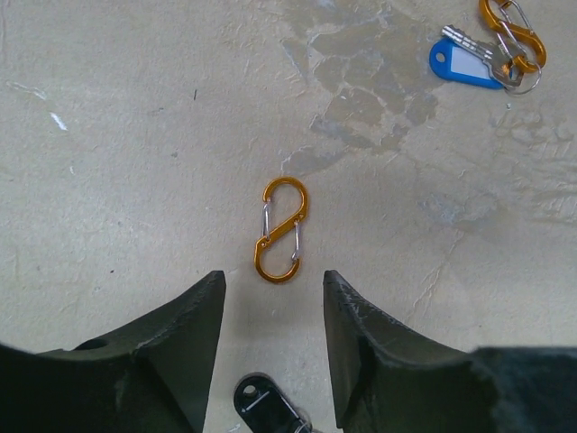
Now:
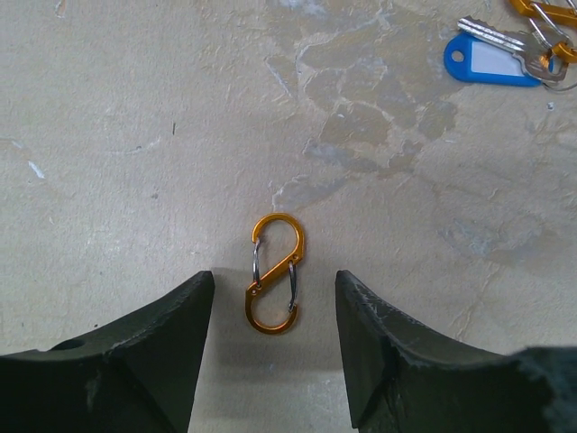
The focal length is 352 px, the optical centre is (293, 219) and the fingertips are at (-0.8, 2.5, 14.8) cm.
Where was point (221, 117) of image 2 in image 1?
[239, 89]
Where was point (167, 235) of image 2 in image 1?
[184, 191]
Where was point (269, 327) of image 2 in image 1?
[274, 276]
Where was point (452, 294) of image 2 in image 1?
[425, 255]
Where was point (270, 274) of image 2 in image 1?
[277, 231]
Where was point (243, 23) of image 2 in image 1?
[263, 6]
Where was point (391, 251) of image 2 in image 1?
[379, 216]
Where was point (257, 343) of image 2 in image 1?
[262, 290]
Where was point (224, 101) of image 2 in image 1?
[243, 74]
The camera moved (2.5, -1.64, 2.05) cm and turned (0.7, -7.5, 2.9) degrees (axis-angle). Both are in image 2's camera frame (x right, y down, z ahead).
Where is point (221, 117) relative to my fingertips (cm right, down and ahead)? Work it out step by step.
Match in image 1: (239, 89)
Lens distortion: small
With the camera's turn undone = (239, 89) rotated by (-0.7, 7.5, -2.9) degrees = (279, 97)
Disparity in x = 279 - 221 = 58 px
Pixels from centre = 279 - 293 = -14 px
Depth = (focal length * move right - pixels from centre * move ahead) / disparity = (352 * 2.5 - (-14) * 2.05) / 58 = (880 - (-28.7)) / 58 = 908.7 / 58 = 15.7 cm
Right of the camera = (x - centre x) * depth / focal length = (221 - 293) * 15.7 / 352 = -3.2 cm
Down from the camera = (y - centre y) * depth / focal length = (117 - 219) * 15.7 / 352 = -4.5 cm
From the fingertips = (right, down, depth) - fingertips = (-3.2, -4.5, 15.7) - (-0.8, 2.5, 14.8) = (-2.4, -7.0, 0.9) cm
Between the fingers? no
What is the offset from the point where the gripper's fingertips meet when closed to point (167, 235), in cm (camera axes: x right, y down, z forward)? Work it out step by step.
Match in image 1: (184, 191)
Lens distortion: small
With the camera's turn undone = (184, 191) rotated by (-0.7, 7.5, -2.9) degrees = (232, 200)
Disparity in x = 232 - 167 = 65 px
Pixels from centre = 232 - 293 = -61 px
Depth = (focal length * move right - pixels from centre * move ahead) / disparity = (352 * 2.5 - (-61) * 2.05) / 65 = (880 - (-125.05)) / 65 = 1005.05 / 65 = 15.5 cm
Right of the camera = (x - centre x) * depth / focal length = (167 - 293) * 15.5 / 352 = -5.5 cm
Down from the camera = (y - centre y) * depth / focal length = (235 - 219) * 15.5 / 352 = 0.7 cm
From the fingertips = (right, down, depth) - fingertips = (-5.5, 0.7, 15.5) - (-0.8, 2.5, 14.8) = (-4.7, -1.8, 0.7) cm
Between the fingers? no
